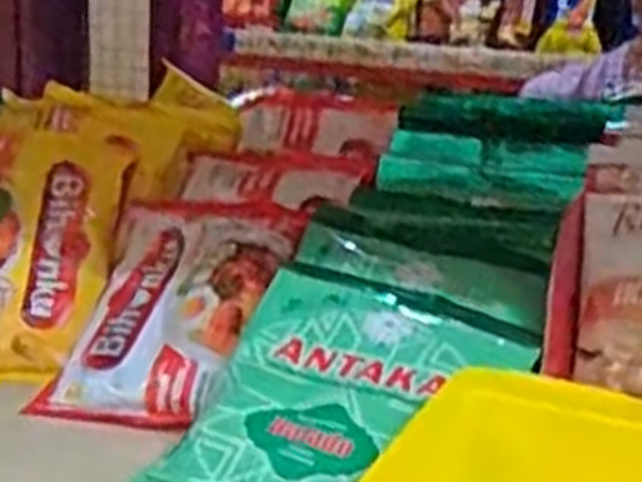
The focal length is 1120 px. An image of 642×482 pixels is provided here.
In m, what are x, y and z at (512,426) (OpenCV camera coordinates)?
(0.065, 0.063, 0.380)

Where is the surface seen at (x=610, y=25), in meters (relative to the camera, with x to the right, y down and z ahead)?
(0.442, -0.329, 1.719)

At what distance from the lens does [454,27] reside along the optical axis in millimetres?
1800

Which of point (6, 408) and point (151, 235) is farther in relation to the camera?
point (151, 235)

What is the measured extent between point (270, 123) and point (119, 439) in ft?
0.81

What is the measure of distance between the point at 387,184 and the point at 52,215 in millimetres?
170

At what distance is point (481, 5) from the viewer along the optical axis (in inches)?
70.67

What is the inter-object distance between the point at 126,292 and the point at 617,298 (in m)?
0.23

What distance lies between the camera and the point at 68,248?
0.57 metres

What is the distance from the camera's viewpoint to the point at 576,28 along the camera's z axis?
171.6cm

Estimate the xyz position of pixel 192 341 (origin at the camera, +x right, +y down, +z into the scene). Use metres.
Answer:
(-0.058, 0.045, 0.506)

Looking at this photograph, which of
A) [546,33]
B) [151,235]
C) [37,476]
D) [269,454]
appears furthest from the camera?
[546,33]

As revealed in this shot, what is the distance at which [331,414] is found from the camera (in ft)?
1.33

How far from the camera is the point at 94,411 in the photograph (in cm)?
49.5

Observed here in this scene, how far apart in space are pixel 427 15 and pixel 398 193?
4.302ft

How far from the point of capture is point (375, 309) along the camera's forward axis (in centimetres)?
45.0

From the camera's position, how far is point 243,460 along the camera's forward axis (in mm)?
394

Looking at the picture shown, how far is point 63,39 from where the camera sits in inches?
35.63

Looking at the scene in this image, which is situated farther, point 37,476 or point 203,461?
point 37,476

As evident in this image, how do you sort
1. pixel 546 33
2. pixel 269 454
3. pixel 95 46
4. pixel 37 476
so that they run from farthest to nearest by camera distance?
pixel 546 33
pixel 95 46
pixel 37 476
pixel 269 454

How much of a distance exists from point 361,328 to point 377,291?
0.079 feet

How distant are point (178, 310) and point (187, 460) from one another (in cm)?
12.5

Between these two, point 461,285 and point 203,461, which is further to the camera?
point 461,285
